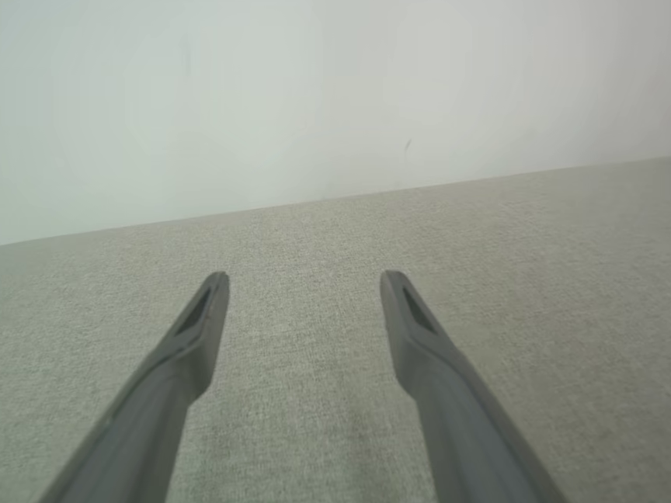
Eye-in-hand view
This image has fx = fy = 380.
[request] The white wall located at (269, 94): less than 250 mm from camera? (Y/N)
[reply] N
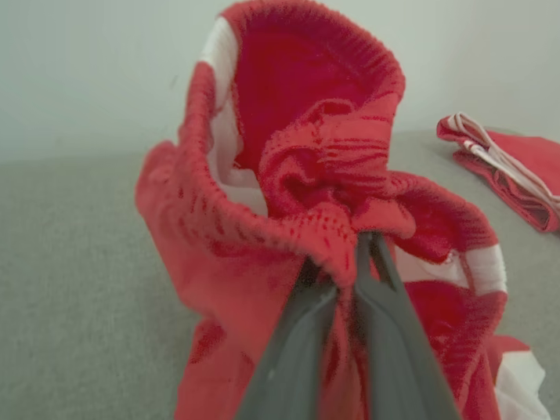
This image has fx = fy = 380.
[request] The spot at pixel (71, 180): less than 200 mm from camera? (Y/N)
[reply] N
